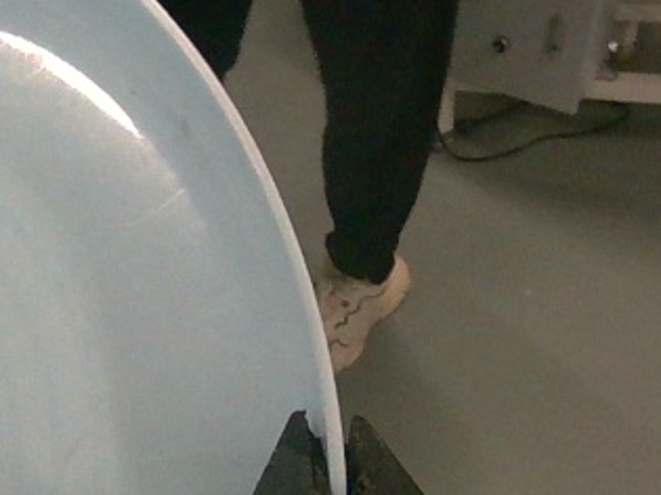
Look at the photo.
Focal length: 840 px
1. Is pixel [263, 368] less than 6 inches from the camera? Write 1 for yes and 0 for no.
1
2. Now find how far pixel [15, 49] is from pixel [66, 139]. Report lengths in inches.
About 0.7 inches.
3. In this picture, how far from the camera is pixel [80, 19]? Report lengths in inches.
About 4.5 inches.
